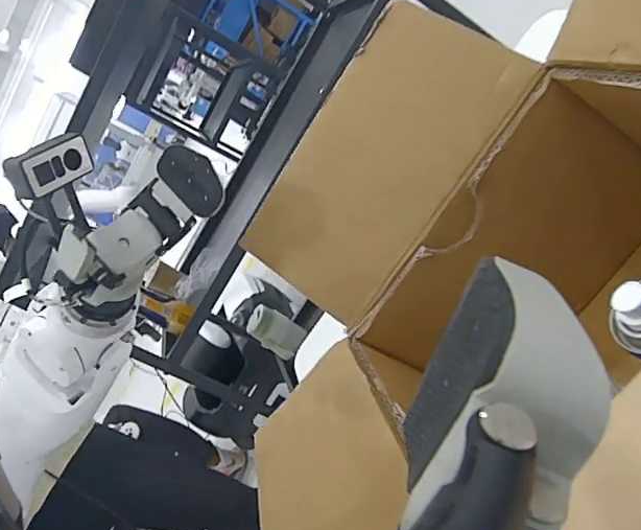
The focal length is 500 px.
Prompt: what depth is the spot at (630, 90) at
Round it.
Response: 28 centimetres

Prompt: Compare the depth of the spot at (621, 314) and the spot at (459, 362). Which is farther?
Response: The spot at (621, 314)

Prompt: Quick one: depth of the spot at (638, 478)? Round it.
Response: 19 centimetres

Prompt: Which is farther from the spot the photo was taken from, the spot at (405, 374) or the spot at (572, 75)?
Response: The spot at (405, 374)

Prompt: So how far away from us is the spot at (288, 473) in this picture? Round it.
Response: 36 centimetres

